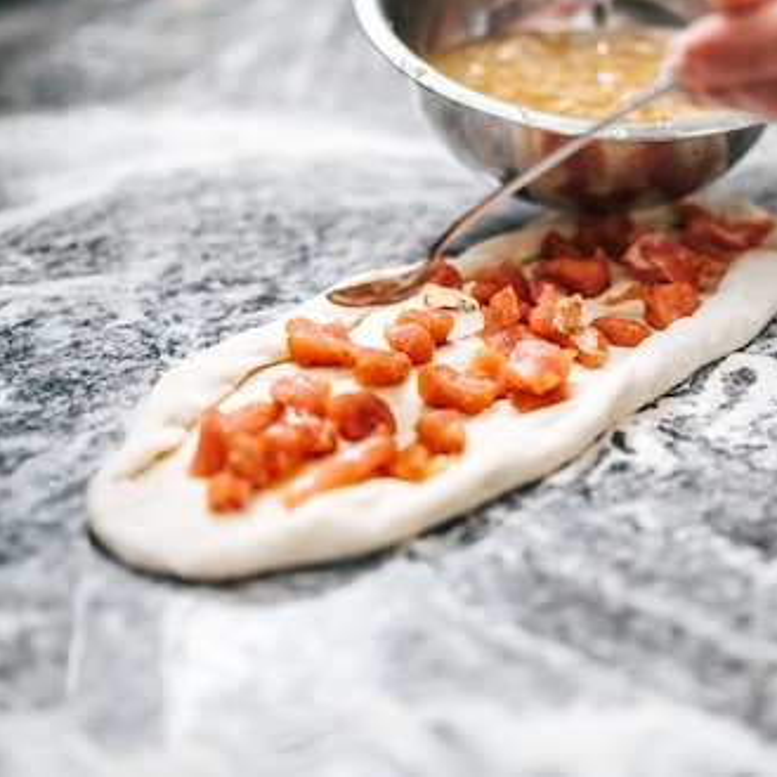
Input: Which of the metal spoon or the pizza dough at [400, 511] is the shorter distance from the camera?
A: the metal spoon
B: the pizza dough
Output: B
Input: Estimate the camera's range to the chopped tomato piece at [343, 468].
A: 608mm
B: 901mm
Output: A
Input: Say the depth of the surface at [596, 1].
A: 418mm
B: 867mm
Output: B
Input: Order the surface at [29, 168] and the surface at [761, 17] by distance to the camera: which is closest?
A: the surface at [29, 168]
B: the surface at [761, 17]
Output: B
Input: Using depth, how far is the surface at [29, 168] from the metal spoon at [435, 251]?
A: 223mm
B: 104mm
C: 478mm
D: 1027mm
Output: A
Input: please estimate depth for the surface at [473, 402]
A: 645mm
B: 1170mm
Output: A
